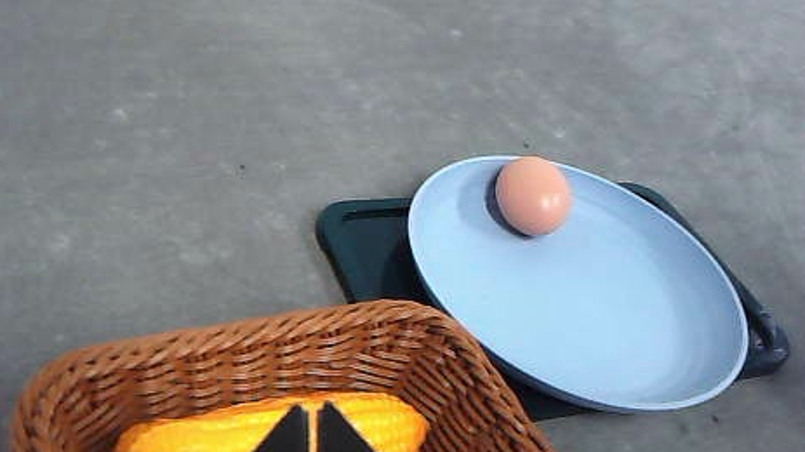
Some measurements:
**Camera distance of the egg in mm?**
504

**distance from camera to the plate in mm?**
489

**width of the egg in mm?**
47

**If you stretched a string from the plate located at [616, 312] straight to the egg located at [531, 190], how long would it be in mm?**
91

